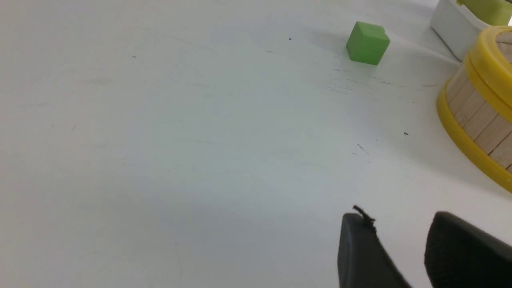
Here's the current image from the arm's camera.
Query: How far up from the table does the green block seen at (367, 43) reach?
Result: It stands 3.9 cm high.
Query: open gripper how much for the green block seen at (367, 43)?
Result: That'd be about 4.5 cm.
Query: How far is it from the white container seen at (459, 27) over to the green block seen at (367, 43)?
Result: ~17.6 cm
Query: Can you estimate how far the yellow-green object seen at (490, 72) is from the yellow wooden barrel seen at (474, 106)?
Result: Around 3.2 cm, point to point.
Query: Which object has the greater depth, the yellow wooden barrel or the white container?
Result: My answer is the white container.
